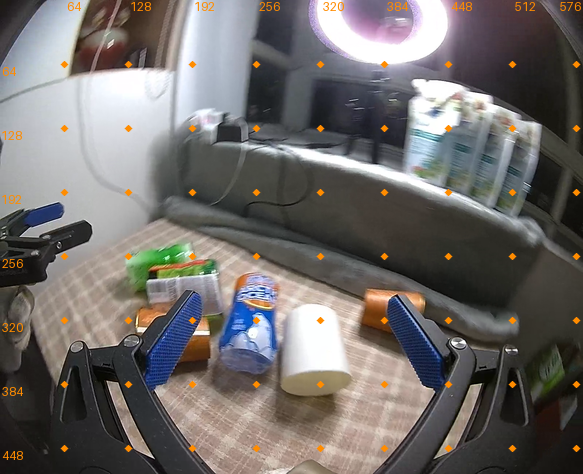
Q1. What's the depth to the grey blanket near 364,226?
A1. 36.2 centimetres

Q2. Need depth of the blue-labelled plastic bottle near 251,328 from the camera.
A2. 21.3 centimetres

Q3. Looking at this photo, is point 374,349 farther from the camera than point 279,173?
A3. No

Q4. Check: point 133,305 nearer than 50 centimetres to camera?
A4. Yes

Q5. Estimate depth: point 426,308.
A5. 29.9 centimetres

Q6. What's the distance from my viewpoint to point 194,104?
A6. 52.7 centimetres

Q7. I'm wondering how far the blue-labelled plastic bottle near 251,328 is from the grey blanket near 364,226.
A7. 24.4 centimetres

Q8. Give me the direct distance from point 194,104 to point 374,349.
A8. 70.8 centimetres

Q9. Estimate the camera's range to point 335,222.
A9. 38.5 centimetres

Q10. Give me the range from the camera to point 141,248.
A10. 39.6 centimetres

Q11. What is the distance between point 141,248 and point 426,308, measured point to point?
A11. 54.8 centimetres

